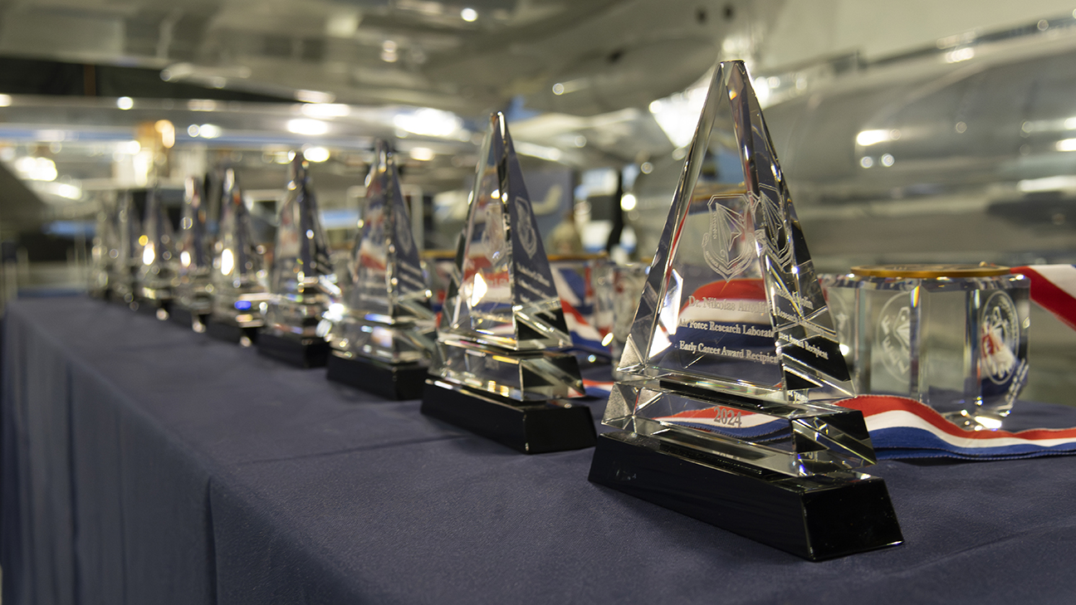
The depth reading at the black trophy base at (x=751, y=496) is 403 millimeters.
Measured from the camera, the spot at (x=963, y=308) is 553 millimeters away.
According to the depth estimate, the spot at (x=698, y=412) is 463 millimeters from the camera.
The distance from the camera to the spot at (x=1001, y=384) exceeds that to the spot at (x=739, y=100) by 137 millimeters.
